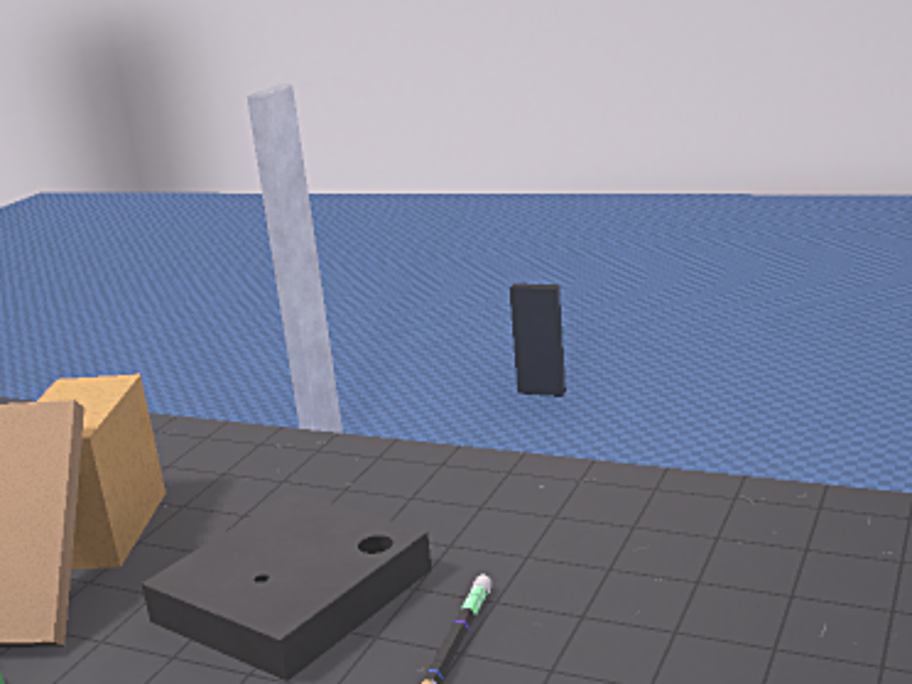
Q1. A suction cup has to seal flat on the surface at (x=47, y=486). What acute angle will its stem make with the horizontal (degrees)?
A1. 43

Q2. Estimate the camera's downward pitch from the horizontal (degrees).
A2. 20

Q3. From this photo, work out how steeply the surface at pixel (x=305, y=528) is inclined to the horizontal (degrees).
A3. 0

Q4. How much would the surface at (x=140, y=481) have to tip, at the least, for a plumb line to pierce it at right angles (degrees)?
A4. 90

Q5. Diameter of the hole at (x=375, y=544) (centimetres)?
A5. 2

